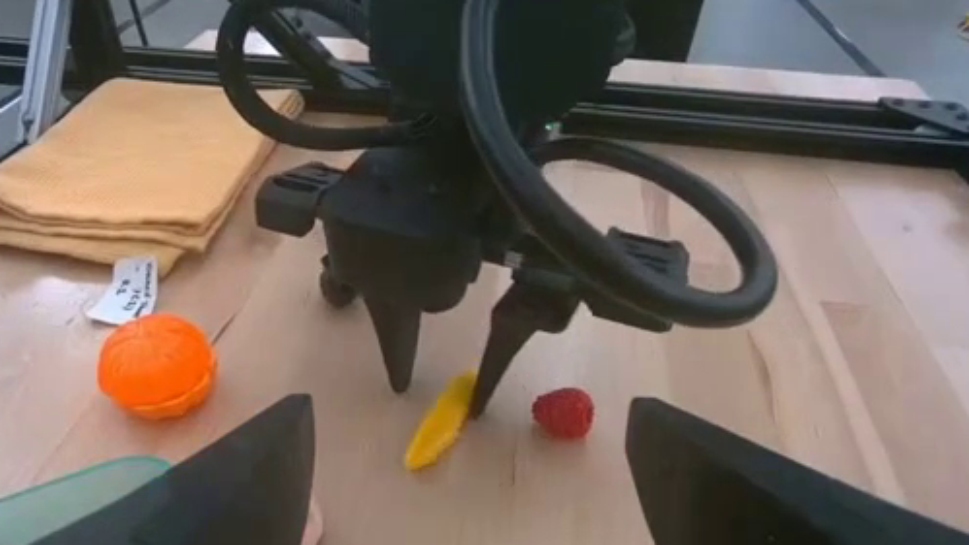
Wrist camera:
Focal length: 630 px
Q: What is the lateral distance, with direction, from the gripper tips to the orange toy fruit at (158, 357)?
A: For the fingers to line up with the orange toy fruit at (158, 357), the hand should shift 124 millimeters to the left.
Q: How far forward is the orange toy fruit at (158, 357), measured from the fingertips along where the gripper points?
A: Counting only the direction the gripper points, the orange toy fruit at (158, 357) is ahead of the jaw tips by 168 millimeters.
